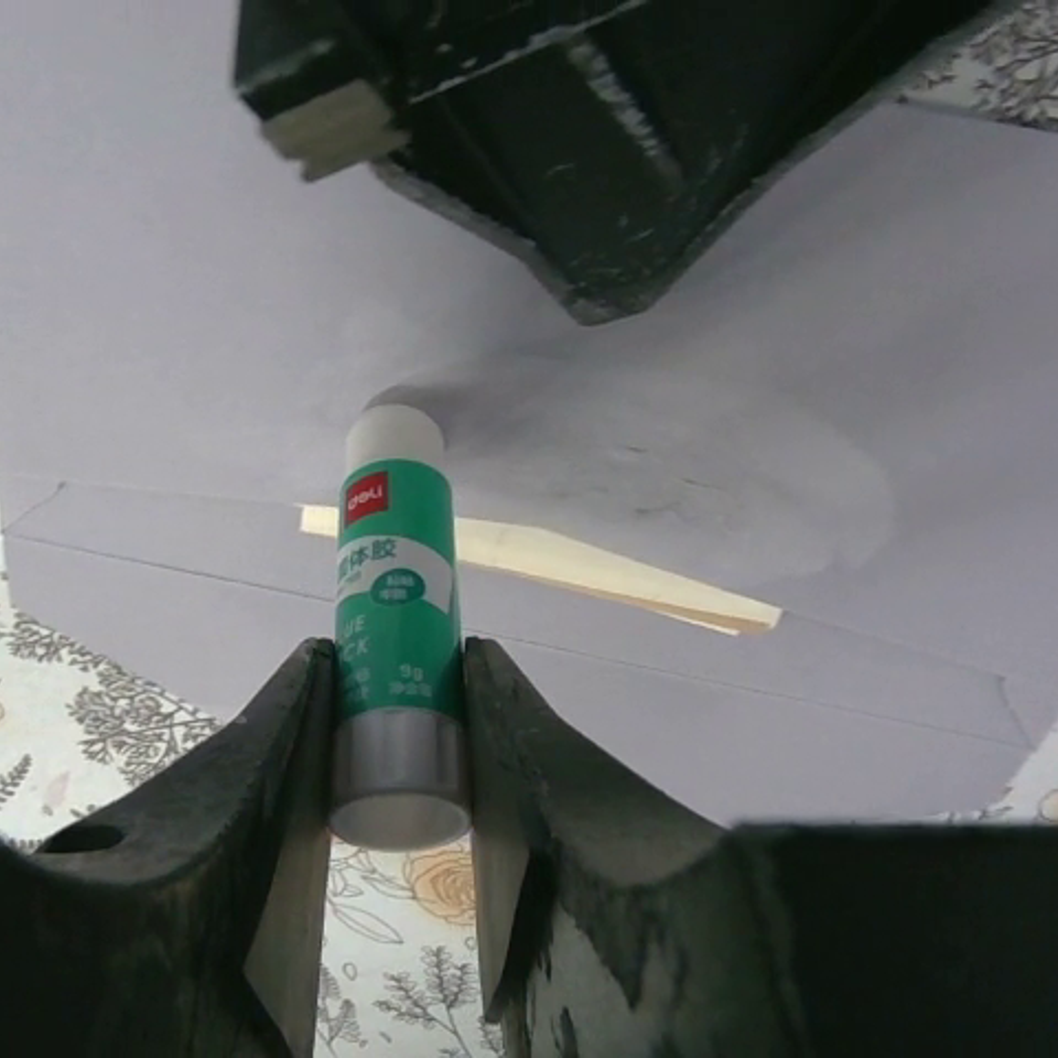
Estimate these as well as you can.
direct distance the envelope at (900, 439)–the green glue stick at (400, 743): 10.7cm
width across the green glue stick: 1.8cm
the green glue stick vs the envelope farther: the envelope
